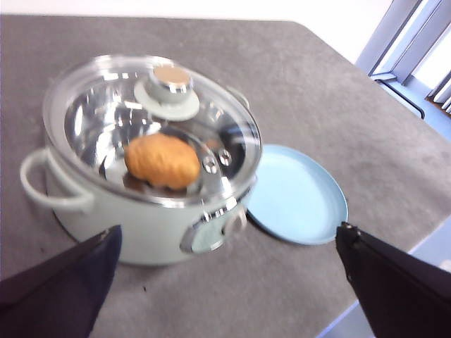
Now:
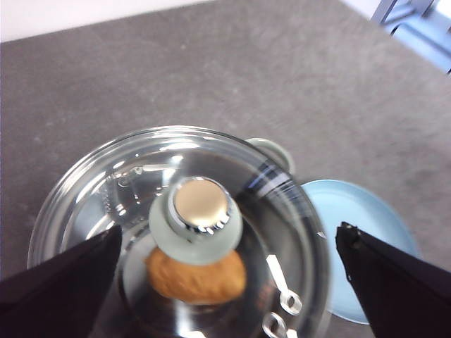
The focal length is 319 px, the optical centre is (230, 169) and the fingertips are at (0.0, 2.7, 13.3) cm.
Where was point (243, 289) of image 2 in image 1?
[196, 174]
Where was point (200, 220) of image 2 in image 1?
[170, 83]
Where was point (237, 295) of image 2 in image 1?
[191, 179]
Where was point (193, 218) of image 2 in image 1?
[166, 80]
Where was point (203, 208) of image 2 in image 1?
[173, 79]
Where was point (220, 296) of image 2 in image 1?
[177, 173]
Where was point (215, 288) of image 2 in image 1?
[175, 165]
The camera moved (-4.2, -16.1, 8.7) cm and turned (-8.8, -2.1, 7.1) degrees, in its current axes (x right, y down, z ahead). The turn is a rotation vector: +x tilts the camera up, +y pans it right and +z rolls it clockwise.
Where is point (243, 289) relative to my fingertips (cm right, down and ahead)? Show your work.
Same point in image 1: (196, 174)
Lens distortion: small
With the camera's turn undone = (196, 174) rotated by (8.8, 2.1, -7.1) degrees = (205, 128)
Disparity in y = 128 - 289 = -161 px
Pixels from centre = 128 - 169 = -41 px
Depth = (focal length × move down - pixels from centre × move ahead) / disparity = (319 × (-16.1) - (-41) × 8.7) / (-161) = (-5135.9 - (-356.7)) / (-161) = -4779.2 / (-161) = 29.7 cm
Right of the camera = (x - centre x) × depth / focal length = (243 - 230) × 29.7 / 319 = 1.2 cm
Down from the camera = (y - centre y) × depth / focal length = (289 - 169) × 29.7 / 319 = 11.2 cm
From the fingertips = (right, down, depth) - fingertips = (1.2, 11.2, 29.7) - (0.0, 2.7, 13.3) = (1.2, 8.5, 16.4) cm
Between the fingers? no
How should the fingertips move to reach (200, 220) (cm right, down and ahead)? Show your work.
Same point in image 1: (170, 83)
Lens distortion: small
With the camera's turn undone = (170, 83) rotated by (8.8, 2.1, -7.1) degrees = (165, 37)
Disparity in y = 37 - 220 = -183 px
Pixels from centre = 37 - 169 = -132 px
Depth = (focal length × move down - pixels from centre × move ahead) / disparity = (319 × (-16.1) - (-132) × 8.7) / (-183) = (-5135.9 - (-1148.4)) / (-183) = -3987.5 / (-183) = 21.8 cm
Right of the camera = (x - centre x) × depth / focal length = (200 - 230) × 21.8 / 319 = -2.1 cm
Down from the camera = (y - centre y) × depth / focal length = (220 - 169) × 21.8 / 319 = 3.5 cm
From the fingertips = (right, down, depth) - fingertips = (-2.1, 3.5, 21.8) - (0.0, 2.7, 13.3) = (-2.1, 0.8, 8.5) cm
Between the fingers? no
